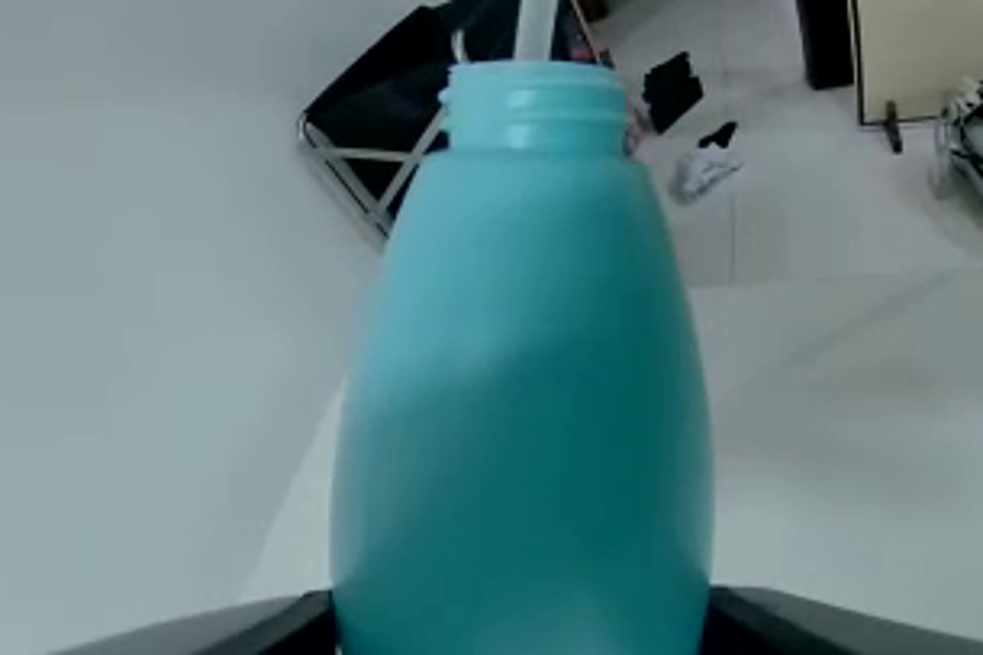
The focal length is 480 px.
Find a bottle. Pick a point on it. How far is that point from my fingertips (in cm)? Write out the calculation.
Where the fingertips would meet: at (551, 579), depth ≈ 11.0 cm
Bottle: at (526, 501), depth ≈ 5.9 cm
Forward = object depth − fingertip depth = 5.9 − 11.0 = -5.1 cm
Right of the fingertips ≈ -0.7 cm
Down from the fingertips ≈ -3.5 cm
Straight-line distance = √(forward² + right² + down²) = √((-5.1)² + (-0.7)² + (-3.5)²) = 6.2 cm
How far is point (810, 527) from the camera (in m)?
0.177
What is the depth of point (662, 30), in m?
2.337
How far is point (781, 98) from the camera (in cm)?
157.2
